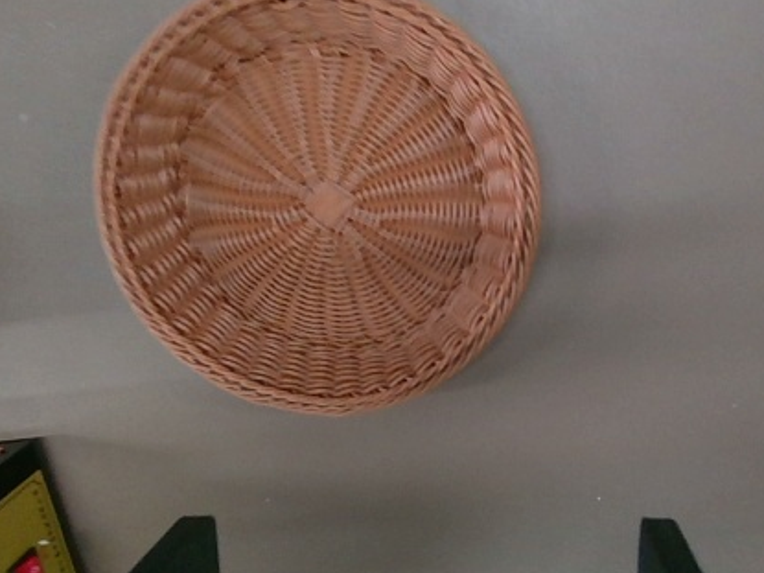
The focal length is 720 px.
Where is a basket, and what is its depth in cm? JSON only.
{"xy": [321, 175], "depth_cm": 51.1}
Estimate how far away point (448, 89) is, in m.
0.481
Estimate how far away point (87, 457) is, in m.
0.584
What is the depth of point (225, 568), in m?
0.612
